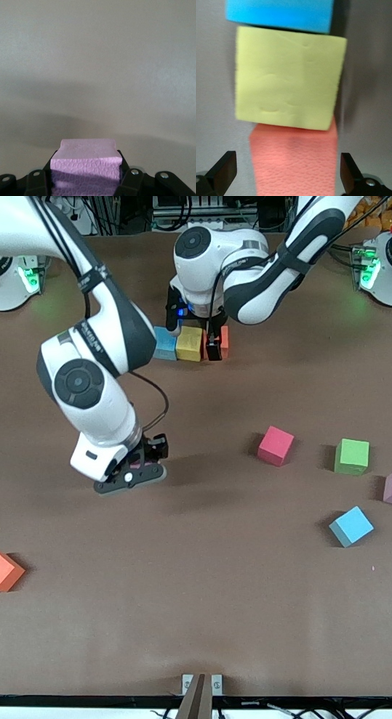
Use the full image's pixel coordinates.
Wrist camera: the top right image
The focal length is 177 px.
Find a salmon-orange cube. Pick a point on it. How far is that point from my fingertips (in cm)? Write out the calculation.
Where the fingertips would meet: pixel (288, 161), depth ≈ 16.4 cm
Salmon-orange cube: pixel (293, 161), depth ≈ 11.6 cm
Forward = object depth - fingertip depth = 11.6 - 16.4 = -4.8 cm
Right of the fingertips ≈ 0.6 cm
Down from the fingertips ≈ -1.8 cm
Straight-line distance = √(forward² + right² + down²) = √((-4.8)² + 0.6² + (-1.8)²) = 5.2 cm
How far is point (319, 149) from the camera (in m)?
0.113
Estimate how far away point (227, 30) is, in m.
0.153
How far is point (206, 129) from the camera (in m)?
0.179
